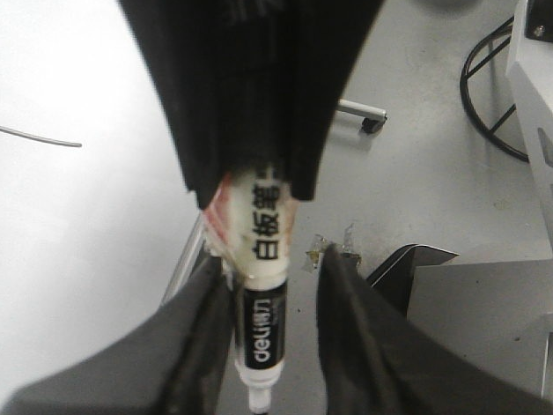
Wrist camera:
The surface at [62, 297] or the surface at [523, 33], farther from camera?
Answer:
The surface at [523, 33]
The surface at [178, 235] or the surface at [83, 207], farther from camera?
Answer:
The surface at [178, 235]
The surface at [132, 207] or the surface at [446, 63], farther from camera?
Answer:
The surface at [446, 63]
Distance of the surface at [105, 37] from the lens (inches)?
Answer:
About 13.3 in
